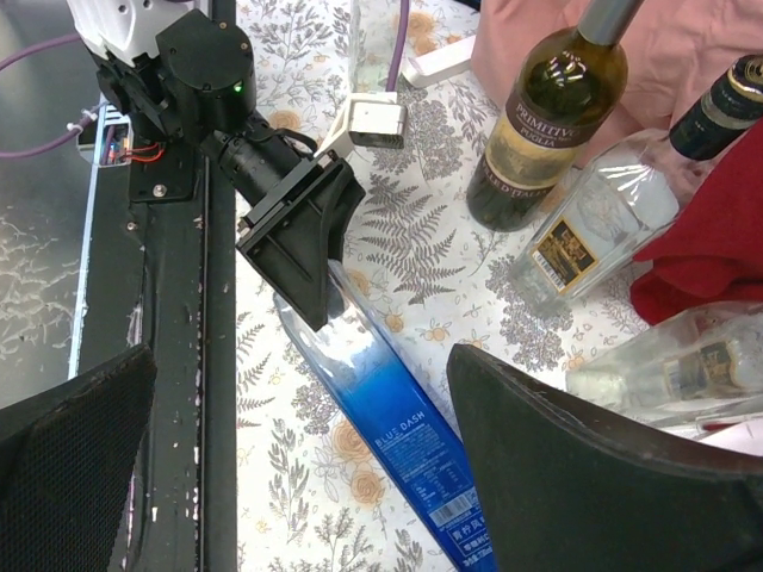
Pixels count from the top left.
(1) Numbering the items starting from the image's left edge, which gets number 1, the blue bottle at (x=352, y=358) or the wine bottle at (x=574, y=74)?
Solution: the blue bottle
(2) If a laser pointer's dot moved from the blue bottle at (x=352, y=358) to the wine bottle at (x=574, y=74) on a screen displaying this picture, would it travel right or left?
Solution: right
